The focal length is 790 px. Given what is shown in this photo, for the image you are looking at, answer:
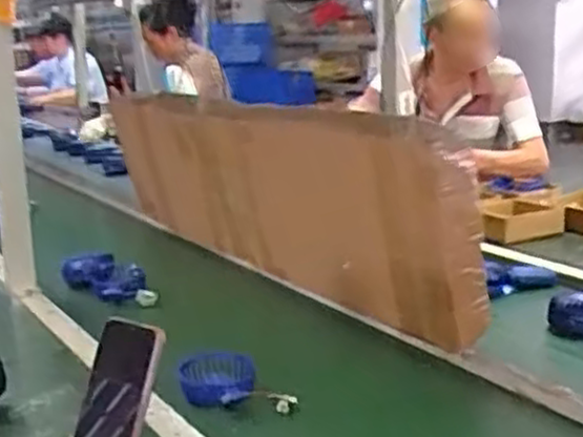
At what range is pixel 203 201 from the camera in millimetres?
1405

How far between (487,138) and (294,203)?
93.7 centimetres

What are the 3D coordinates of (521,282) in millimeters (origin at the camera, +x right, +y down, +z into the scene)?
(359, 99, 1250)

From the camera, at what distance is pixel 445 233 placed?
919mm

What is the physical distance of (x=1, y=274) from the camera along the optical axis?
4.429 feet

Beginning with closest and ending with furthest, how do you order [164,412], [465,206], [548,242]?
[164,412] < [465,206] < [548,242]

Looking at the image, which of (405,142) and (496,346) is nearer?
(405,142)

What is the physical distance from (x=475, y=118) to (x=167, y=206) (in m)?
0.83

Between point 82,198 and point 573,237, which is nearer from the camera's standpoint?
point 573,237

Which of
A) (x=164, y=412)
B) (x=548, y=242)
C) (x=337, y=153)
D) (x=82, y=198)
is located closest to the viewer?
(x=164, y=412)

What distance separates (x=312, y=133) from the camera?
3.433 ft

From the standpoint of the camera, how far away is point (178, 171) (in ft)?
4.78

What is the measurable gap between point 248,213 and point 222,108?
7.57 inches

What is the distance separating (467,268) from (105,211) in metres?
1.14

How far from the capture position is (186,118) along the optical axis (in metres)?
1.30

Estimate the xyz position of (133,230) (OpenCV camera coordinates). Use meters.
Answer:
(-0.356, 0.027, 1.782)

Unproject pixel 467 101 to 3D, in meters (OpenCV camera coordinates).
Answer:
(0.440, -0.292, 1.994)

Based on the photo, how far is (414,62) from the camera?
2.08m

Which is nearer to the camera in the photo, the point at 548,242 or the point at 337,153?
the point at 337,153

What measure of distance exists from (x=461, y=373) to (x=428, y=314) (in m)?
0.10

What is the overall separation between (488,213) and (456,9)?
699 millimetres

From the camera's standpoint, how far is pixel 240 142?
3.955ft

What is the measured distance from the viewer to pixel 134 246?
179.2 centimetres
